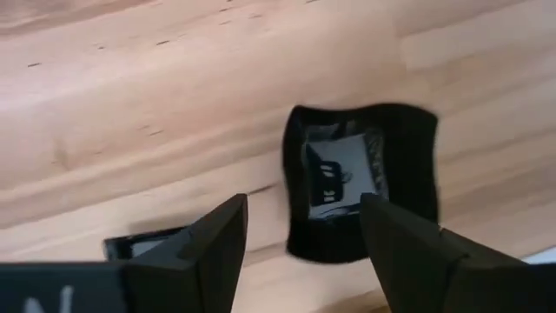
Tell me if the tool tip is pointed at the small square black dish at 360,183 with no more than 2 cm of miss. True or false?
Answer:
false
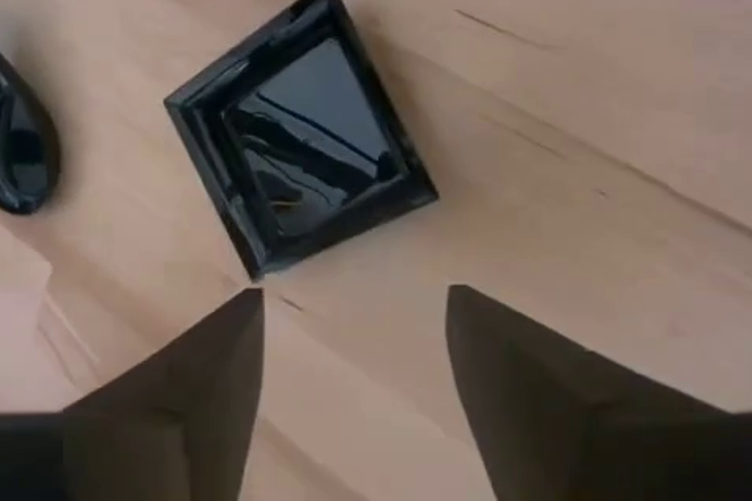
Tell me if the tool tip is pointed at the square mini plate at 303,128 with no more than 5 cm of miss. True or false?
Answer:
true
